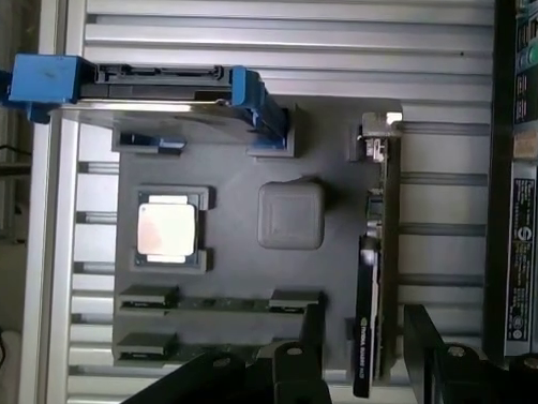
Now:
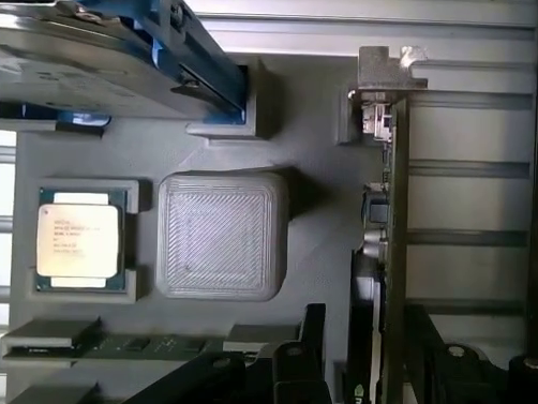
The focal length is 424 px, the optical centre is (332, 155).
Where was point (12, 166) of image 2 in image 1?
[116, 176]
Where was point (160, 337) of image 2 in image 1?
[222, 298]
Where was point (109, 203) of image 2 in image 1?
[188, 203]
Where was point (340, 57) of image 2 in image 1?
[350, 97]
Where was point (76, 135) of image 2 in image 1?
[164, 155]
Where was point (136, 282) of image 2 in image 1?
[206, 259]
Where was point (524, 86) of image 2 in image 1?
[483, 118]
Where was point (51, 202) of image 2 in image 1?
[147, 202]
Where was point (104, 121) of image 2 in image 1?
[181, 145]
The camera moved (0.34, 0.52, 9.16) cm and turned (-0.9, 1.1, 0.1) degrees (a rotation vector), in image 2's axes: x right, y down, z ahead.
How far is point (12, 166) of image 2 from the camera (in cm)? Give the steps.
Same point in image 1: (116, 176)
Lens distortion: small
With the camera's turn undone = (116, 176) rotated by (0.9, -1.1, -0.1) degrees = (106, 170)
Disparity in x = 106 - 12 = 94 px
Pixels from centre = 106 - 332 = -226 px
Depth = (focal length * move right - pixels from centre * move ahead) / disparity = (424 * 0.34 - (-226) * 9.16) / 94 = (144.16 - (-2070.16)) / 94 = 2214.32 / 94 = 23.6 cm
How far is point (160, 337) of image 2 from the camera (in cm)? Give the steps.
Same point in image 1: (222, 298)
Lens distortion: small
With the camera's turn undone = (222, 298) rotated by (0.9, -1.1, -0.1) degrees = (214, 292)
Disparity in x = 214 - 160 = 54 px
Pixels from centre = 214 - 332 = -118 px
Depth = (focal length * move right - pixels from centre * move ahead) / disparity = (424 * 0.34 - (-118) * 9.16) / 54 = (144.16 - (-1080.88)) / 54 = 1225.04 / 54 = 22.7 cm
